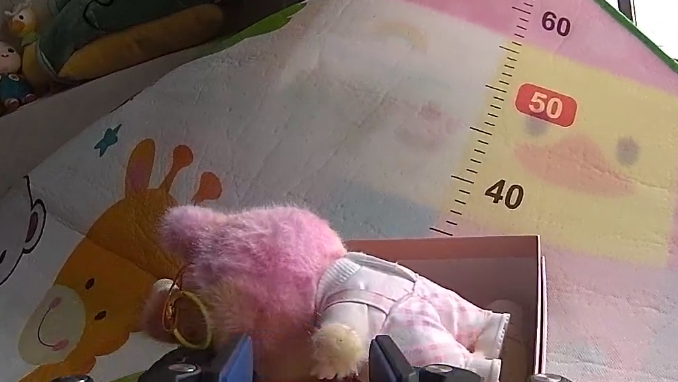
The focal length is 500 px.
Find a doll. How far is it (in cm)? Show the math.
Location: (274, 276)
Endpoints: (179, 273), (502, 337)
Size in pixels = √((502 - 179)² + (337 - 273)²) = 329 px
Real size ≈ 15.8 cm
Distance from the camera = focal length · real size / size in pixels = 500 · 15.8 / 329 = 24.0 cm
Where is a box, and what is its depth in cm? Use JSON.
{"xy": [488, 270], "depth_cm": 30.7}
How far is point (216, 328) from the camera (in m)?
0.227
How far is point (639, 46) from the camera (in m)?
0.398
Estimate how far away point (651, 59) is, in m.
0.391
